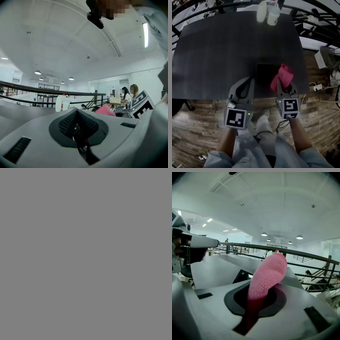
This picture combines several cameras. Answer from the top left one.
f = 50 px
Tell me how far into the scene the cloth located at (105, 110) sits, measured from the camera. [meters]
~0.20 m.
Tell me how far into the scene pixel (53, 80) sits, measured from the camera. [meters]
~5.93 m.
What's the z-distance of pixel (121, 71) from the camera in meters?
~2.70 m.
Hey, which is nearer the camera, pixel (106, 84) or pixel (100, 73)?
Pixel (100, 73).
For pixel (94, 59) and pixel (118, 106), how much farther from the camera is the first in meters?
~1.90 m.
